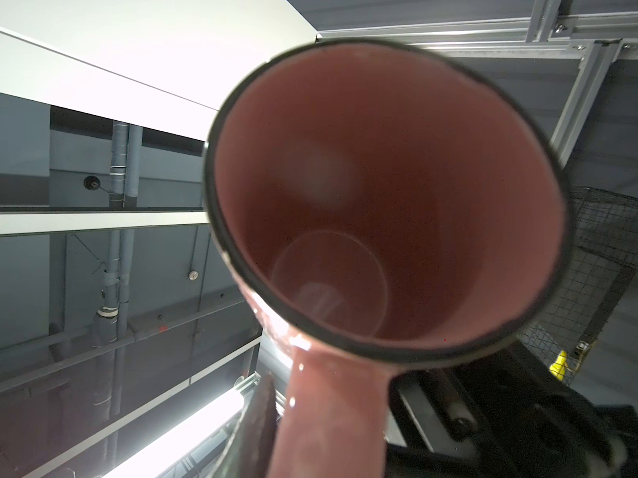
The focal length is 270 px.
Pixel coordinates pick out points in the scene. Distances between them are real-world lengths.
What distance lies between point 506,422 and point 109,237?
1.941 meters

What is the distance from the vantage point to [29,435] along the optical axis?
1.733 m

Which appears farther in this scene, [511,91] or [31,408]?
[31,408]

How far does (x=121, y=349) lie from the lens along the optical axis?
173.0cm

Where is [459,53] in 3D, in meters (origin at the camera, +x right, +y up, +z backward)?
(0.285, 0.355, -0.560)

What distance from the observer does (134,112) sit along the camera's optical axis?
4.227 feet

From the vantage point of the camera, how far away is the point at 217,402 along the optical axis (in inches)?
31.32

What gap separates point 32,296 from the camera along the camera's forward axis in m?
1.472

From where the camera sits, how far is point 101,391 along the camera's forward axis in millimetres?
1726

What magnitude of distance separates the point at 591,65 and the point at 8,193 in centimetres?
215.3

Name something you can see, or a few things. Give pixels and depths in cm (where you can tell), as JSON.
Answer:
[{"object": "black wire basket", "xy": [612, 256]}, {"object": "pink mug", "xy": [388, 186]}, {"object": "handle", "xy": [331, 413], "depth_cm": 5.4}, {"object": "bright light strip", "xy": [181, 434], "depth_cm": 69.1}]

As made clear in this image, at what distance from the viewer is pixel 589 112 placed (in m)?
0.488

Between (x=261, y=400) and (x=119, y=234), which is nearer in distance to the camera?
(x=261, y=400)

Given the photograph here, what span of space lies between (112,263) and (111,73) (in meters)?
0.987

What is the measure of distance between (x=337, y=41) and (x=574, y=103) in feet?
1.984

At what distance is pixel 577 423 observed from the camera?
0.341ft

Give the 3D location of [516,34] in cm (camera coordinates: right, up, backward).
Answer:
(35.1, 34.2, -49.5)

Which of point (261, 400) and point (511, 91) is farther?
point (511, 91)
